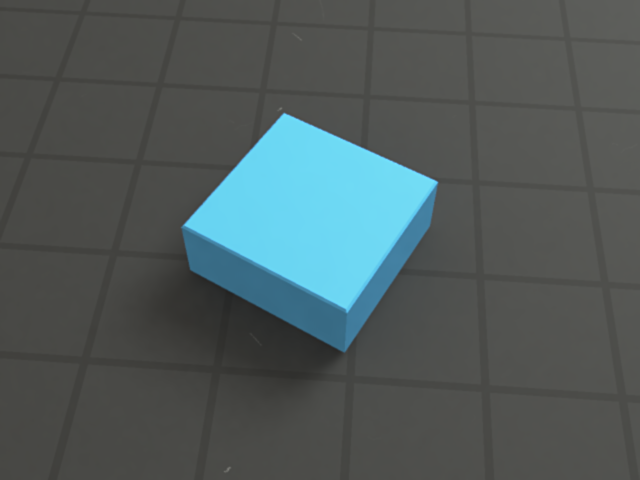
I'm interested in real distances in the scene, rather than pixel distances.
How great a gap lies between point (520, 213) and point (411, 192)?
0.054 metres

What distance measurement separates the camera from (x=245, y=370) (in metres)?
0.281

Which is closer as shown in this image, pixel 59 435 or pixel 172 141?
pixel 59 435

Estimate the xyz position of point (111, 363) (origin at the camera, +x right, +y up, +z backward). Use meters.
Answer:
(-0.070, -0.041, -0.282)

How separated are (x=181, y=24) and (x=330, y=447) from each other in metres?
0.215

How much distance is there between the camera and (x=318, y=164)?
300mm

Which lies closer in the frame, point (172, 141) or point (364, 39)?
point (172, 141)

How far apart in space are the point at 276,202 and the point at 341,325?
49 mm

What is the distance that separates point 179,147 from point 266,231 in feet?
0.259

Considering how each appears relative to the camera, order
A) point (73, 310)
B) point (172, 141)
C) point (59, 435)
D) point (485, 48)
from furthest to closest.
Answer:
point (485, 48) → point (172, 141) → point (73, 310) → point (59, 435)

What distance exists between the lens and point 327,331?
280 mm

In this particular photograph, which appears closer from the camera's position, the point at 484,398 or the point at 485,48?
the point at 484,398

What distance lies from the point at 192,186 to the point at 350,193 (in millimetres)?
71

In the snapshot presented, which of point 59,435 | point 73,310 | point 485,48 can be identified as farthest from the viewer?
point 485,48

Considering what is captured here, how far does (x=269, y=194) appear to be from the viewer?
0.292 meters

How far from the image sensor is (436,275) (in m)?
0.304

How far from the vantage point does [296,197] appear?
29.1 centimetres

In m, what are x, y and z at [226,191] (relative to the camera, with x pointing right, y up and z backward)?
(-0.033, 0.017, -0.292)

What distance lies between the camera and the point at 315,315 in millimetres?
276

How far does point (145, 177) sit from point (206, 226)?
0.199 feet

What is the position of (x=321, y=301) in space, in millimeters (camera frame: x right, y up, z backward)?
(0, -20, -267)

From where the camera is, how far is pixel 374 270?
0.273m

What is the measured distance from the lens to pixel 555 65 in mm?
371
